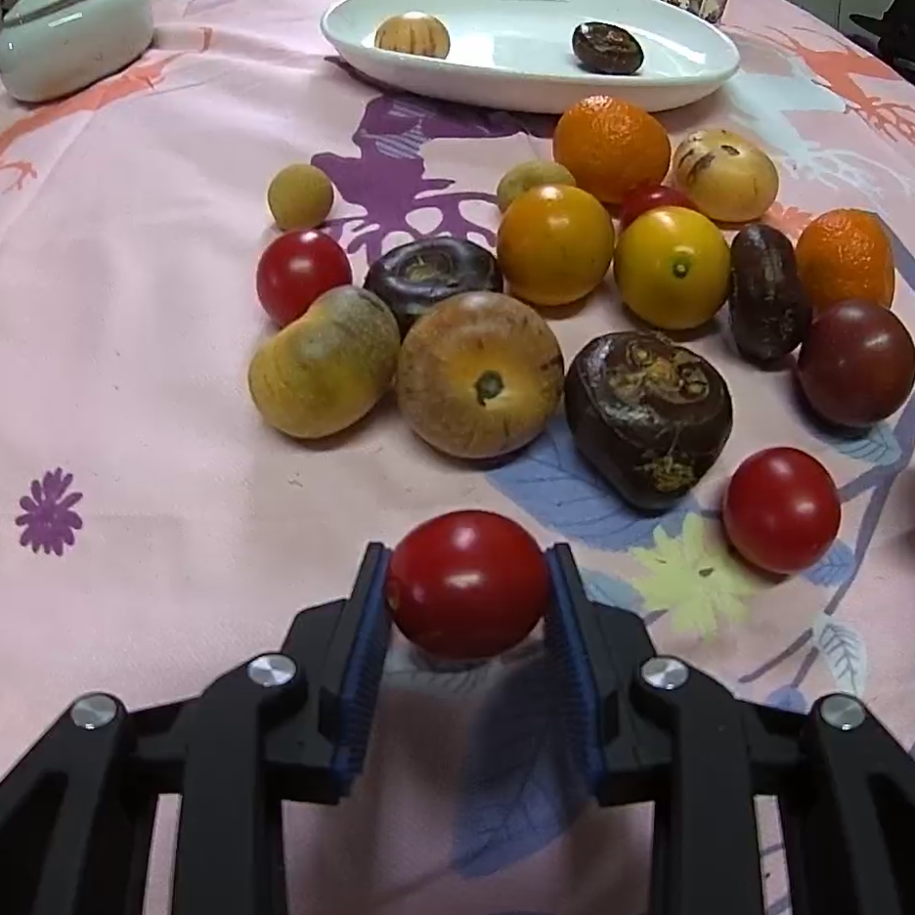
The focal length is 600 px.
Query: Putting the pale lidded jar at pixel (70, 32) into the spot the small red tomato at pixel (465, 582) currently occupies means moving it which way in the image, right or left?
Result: right
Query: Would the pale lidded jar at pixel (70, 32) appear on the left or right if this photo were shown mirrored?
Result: right
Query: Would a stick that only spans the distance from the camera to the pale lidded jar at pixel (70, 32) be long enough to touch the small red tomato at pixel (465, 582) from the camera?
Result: yes
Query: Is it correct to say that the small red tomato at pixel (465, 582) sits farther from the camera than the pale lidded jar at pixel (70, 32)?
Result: no
